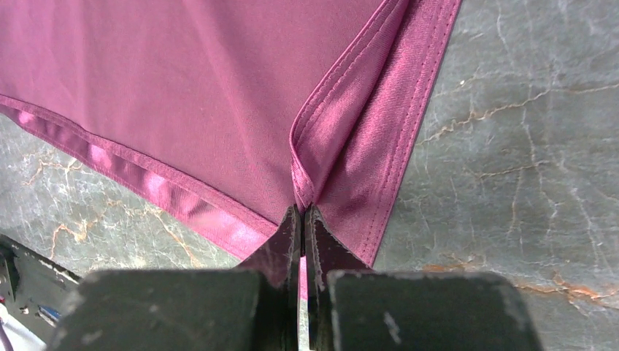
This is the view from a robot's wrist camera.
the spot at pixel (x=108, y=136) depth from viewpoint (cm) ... 24
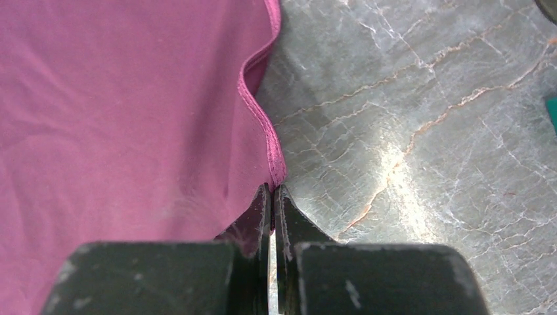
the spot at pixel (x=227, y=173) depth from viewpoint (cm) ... 19
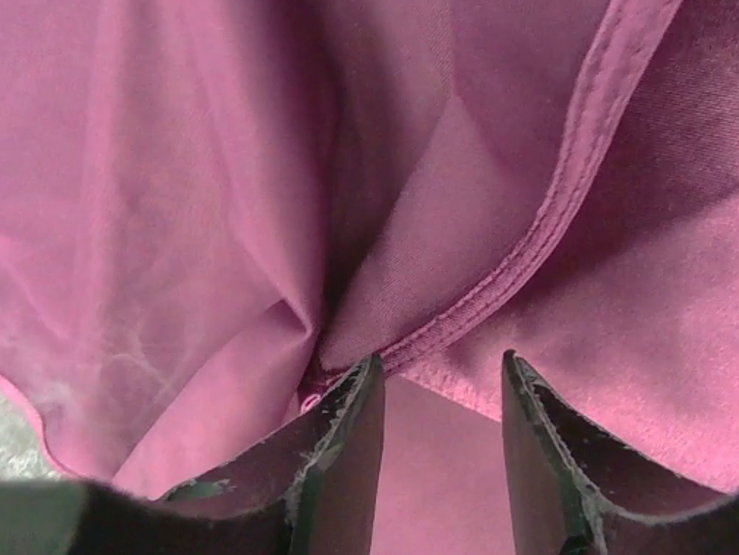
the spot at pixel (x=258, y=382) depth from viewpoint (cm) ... 20
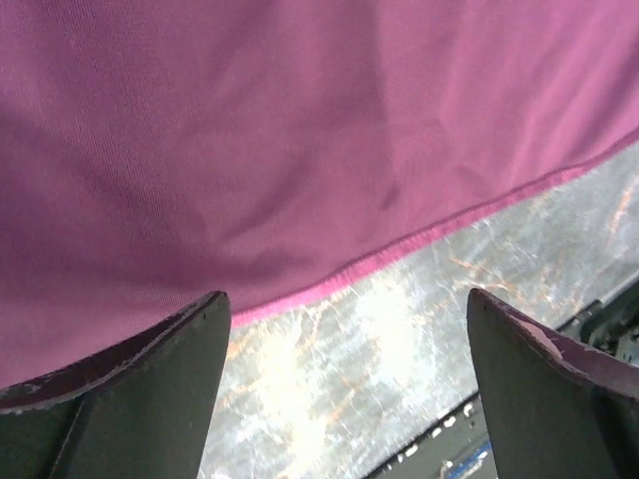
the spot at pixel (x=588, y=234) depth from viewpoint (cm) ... 31
